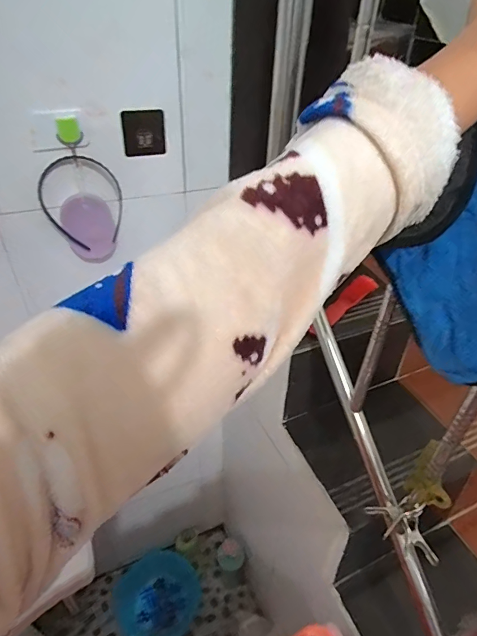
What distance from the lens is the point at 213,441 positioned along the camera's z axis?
1258 mm

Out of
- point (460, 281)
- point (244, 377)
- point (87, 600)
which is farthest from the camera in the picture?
point (87, 600)

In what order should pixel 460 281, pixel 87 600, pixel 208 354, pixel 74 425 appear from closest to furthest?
pixel 74 425 → pixel 208 354 → pixel 460 281 → pixel 87 600

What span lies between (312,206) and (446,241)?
247mm

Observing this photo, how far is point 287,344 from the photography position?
0.740 feet

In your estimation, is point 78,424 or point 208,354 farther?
point 208,354

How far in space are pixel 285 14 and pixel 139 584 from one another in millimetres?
1563

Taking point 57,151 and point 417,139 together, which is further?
point 57,151

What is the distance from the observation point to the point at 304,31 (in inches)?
22.94

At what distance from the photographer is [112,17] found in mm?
478

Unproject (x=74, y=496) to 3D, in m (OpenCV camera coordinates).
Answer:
(-0.066, 0.072, 0.166)

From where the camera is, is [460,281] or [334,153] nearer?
[334,153]

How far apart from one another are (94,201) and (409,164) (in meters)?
0.575

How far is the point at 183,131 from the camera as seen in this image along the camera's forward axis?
0.695 meters

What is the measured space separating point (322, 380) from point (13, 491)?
2.324 ft

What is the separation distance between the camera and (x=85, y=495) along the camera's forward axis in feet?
0.552

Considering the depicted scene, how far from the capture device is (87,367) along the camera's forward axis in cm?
17.1

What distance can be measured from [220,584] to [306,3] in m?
1.579

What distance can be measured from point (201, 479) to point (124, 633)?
50.4 cm

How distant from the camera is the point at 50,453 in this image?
158mm

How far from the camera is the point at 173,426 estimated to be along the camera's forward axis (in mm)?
186

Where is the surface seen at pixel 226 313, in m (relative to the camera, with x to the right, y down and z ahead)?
(-0.005, -0.002, 0.192)

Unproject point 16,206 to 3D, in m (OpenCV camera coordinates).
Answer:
(-0.332, -0.167, 0.615)
